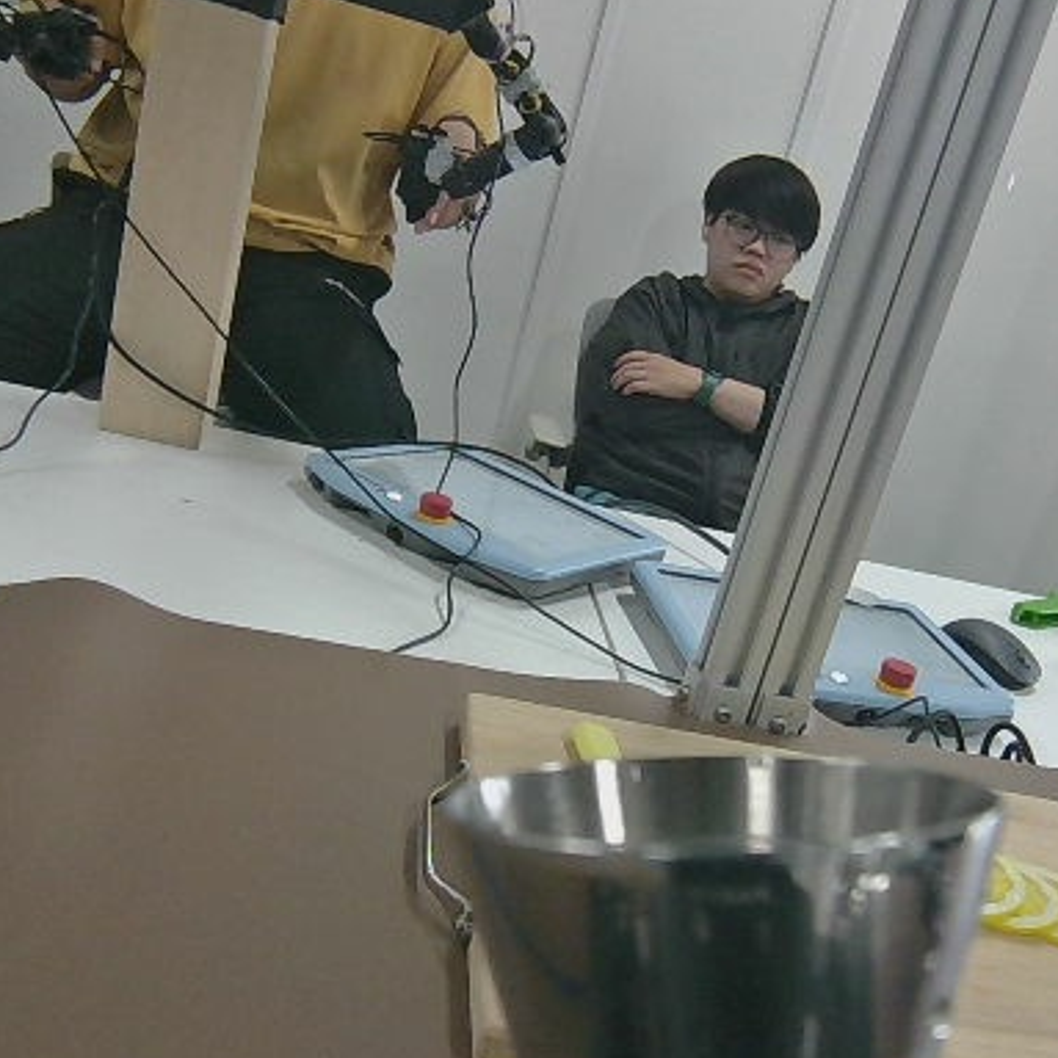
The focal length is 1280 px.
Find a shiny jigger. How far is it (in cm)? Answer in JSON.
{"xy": [730, 940], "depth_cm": 11.8}
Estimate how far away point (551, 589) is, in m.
1.092
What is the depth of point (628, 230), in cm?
250.7
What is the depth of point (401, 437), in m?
1.488
